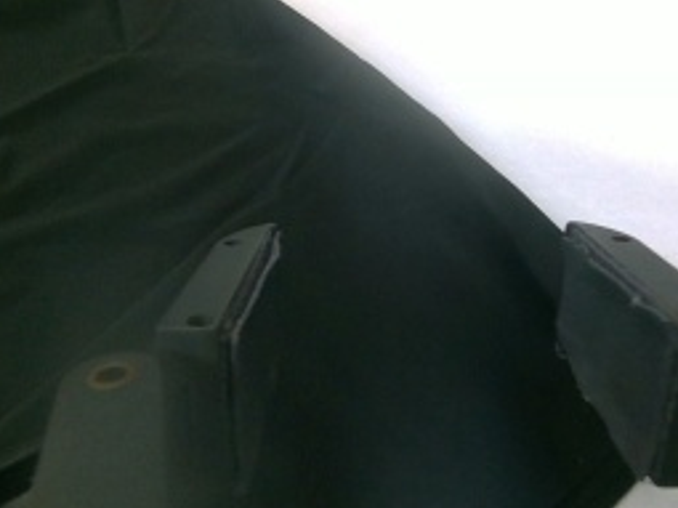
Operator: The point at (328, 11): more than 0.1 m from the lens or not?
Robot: yes
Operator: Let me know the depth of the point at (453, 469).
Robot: ~10.8 cm
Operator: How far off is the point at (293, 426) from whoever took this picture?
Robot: ~12.5 cm
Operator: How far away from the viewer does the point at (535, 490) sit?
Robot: ~10.1 cm
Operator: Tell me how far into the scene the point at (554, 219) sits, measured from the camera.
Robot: ~15.9 cm
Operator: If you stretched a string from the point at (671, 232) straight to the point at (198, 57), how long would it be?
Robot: ~17.0 cm
